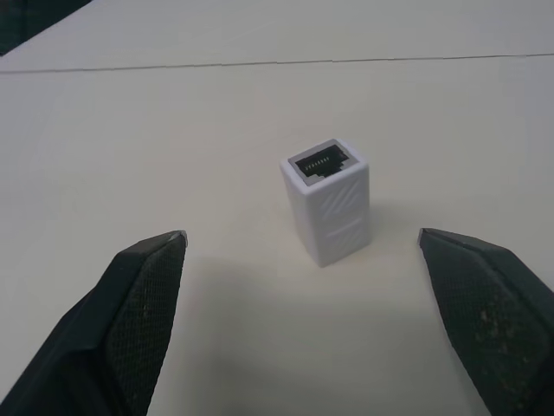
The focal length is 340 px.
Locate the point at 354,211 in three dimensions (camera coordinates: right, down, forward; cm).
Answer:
(2.4, 0.1, 10.5)

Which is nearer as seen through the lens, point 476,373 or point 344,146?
point 476,373

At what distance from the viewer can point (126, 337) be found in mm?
62

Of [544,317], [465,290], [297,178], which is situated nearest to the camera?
[544,317]

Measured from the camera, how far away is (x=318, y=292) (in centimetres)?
11.0

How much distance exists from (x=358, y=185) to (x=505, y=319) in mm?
49

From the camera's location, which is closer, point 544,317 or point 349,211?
point 544,317

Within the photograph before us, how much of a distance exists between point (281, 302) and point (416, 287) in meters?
0.042

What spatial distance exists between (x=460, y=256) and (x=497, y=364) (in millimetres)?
23

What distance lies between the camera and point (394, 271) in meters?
0.110

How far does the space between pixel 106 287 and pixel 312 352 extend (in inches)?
2.31

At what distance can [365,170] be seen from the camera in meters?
0.096

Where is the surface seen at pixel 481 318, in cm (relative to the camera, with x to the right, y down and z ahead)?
(4.3, 2.3, 7.0)

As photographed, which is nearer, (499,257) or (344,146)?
(499,257)

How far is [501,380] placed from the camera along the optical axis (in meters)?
0.063

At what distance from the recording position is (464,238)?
3.29 inches

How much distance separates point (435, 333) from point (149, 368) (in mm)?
75

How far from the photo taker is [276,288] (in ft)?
0.368

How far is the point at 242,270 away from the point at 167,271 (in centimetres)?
3.8

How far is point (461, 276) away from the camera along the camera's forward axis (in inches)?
3.03

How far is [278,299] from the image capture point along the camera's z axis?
10.9 centimetres

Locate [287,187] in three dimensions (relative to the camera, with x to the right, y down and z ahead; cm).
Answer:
(0.4, -0.7, 10.7)

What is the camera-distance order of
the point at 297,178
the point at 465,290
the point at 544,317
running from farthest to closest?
the point at 297,178
the point at 465,290
the point at 544,317
